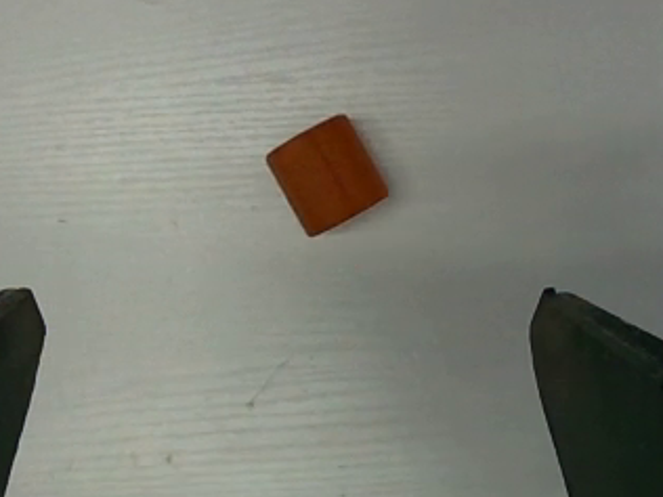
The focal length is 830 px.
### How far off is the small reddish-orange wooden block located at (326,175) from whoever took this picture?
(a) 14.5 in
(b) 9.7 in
(b)

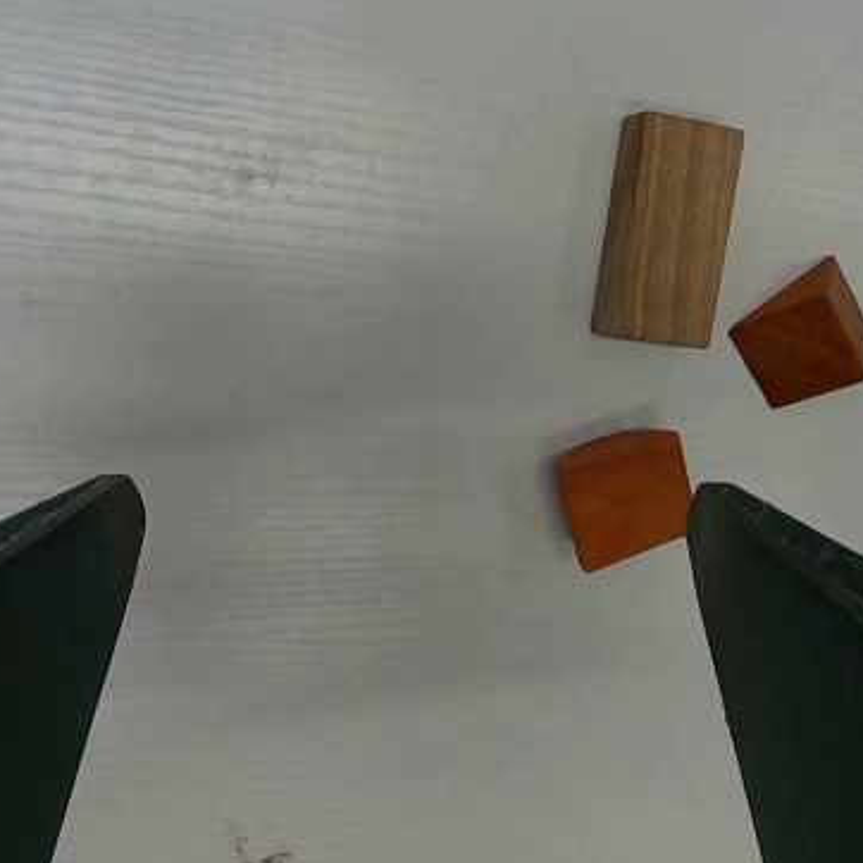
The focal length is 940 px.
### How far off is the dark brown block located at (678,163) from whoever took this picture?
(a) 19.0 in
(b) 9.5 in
(b)

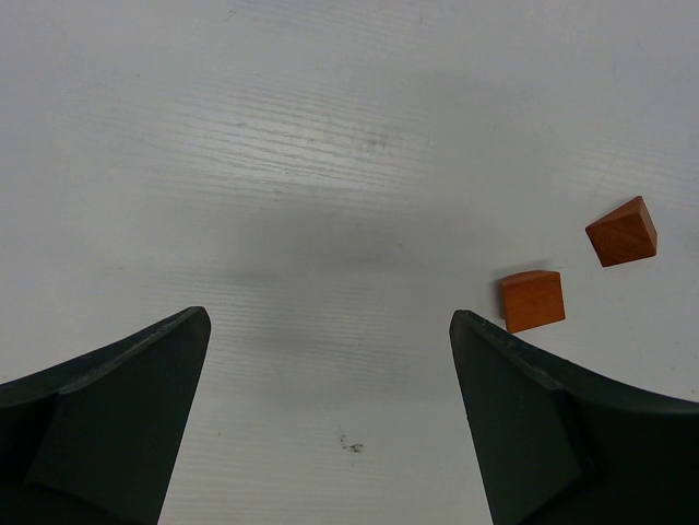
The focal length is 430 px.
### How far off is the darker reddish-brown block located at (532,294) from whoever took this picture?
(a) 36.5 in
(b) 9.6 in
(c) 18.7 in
(b)

